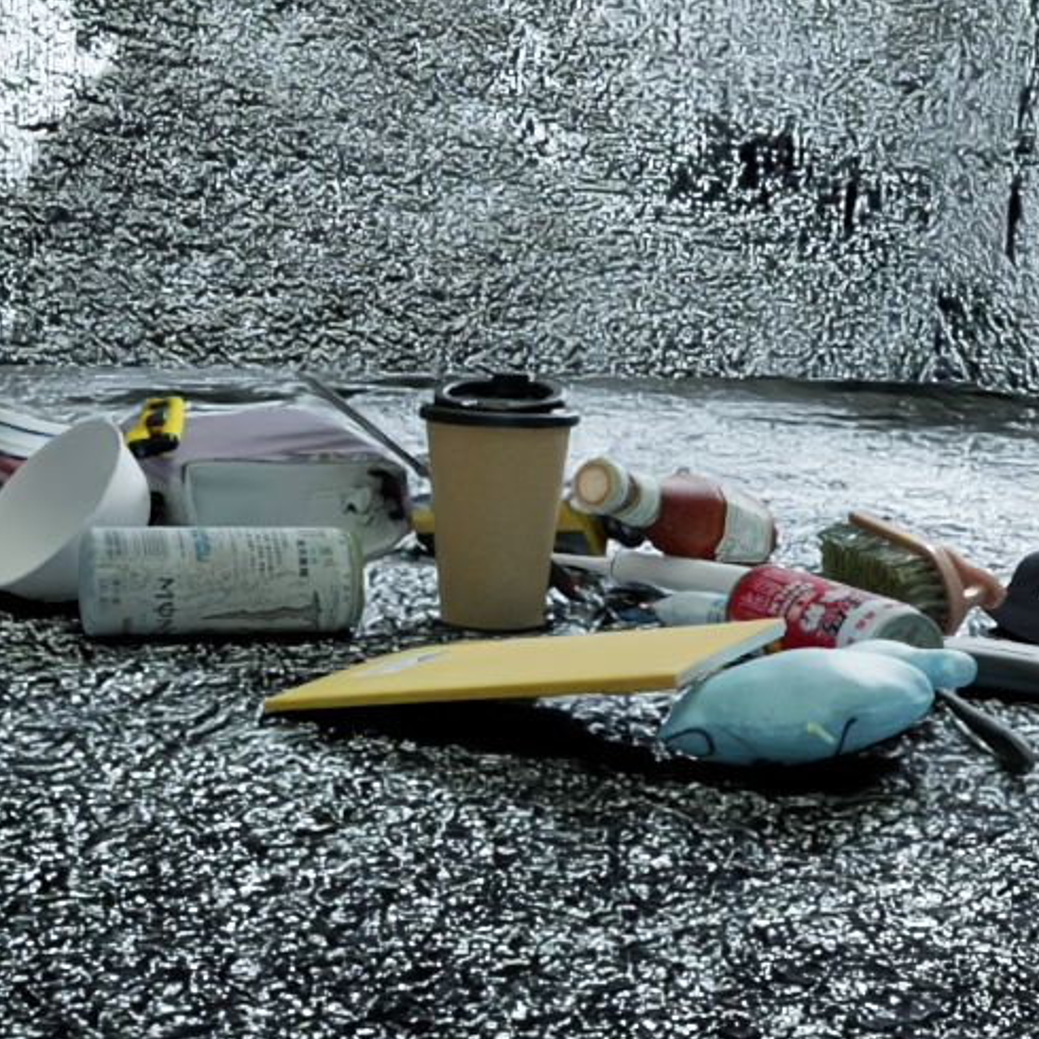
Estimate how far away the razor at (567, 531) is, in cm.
135.7
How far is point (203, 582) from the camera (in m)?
1.02
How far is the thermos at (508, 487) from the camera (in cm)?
112.8
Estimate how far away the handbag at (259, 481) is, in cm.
123.3
